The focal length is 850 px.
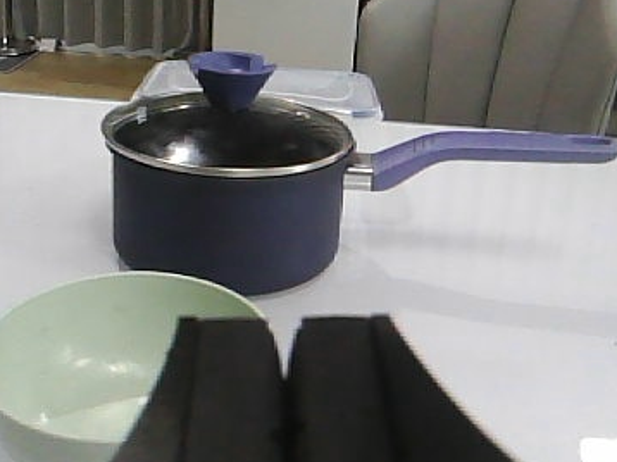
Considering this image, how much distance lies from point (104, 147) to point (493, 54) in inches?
40.28

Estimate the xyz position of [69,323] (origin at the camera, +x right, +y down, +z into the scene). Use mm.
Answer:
(-126, 49, 452)

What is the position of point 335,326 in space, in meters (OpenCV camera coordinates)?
(0.003, 0.012, 0.112)

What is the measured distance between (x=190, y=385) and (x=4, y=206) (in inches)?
23.54

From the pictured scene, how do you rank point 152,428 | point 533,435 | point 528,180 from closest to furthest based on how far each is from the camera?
point 152,428 < point 533,435 < point 528,180

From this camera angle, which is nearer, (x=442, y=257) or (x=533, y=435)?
(x=533, y=435)

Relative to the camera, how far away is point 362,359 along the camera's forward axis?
0.10 metres

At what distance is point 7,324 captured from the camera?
415mm

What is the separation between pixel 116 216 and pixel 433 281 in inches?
8.75

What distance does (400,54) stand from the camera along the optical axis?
1.60 m

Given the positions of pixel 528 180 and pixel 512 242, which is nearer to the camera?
pixel 512 242

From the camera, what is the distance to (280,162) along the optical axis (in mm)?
528

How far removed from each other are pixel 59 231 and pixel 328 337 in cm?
53.9

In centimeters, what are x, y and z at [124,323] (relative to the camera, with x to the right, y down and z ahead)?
(-10.0, 5.0, 46.3)

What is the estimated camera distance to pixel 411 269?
610 millimetres

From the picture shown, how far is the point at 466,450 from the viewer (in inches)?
3.42

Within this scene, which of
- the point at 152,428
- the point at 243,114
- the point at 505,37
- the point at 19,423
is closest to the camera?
the point at 152,428

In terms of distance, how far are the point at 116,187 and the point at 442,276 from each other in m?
0.23

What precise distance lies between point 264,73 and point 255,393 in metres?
0.48

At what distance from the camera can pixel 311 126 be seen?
0.59 metres

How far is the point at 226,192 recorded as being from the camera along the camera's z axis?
0.51 meters

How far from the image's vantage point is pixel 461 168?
81.4 centimetres

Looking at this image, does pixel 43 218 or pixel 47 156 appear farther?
pixel 47 156
